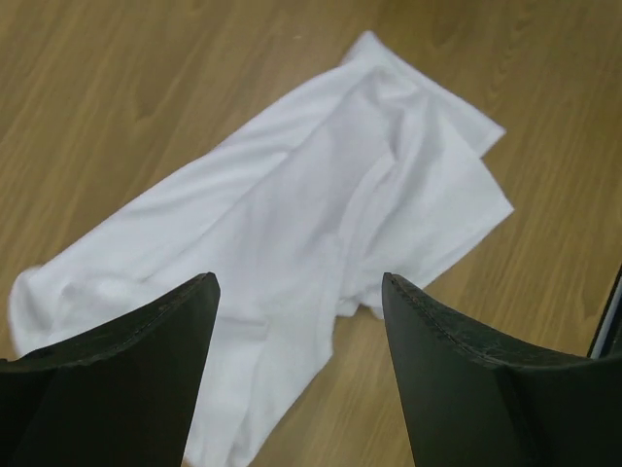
- the white t-shirt at x=321, y=224 camera distance: 0.307 meters
- the surface at x=119, y=267 observed depth: 0.312 meters
- depth at the surface at x=422, y=183: 0.344 meters
- estimated depth of the surface at x=529, y=182: 0.362 meters
- the surface at x=412, y=149 z distance from camera: 0.315 meters
- the white t-shirt at x=321, y=224 ↔ the surface at x=286, y=452 distance: 0.198 meters
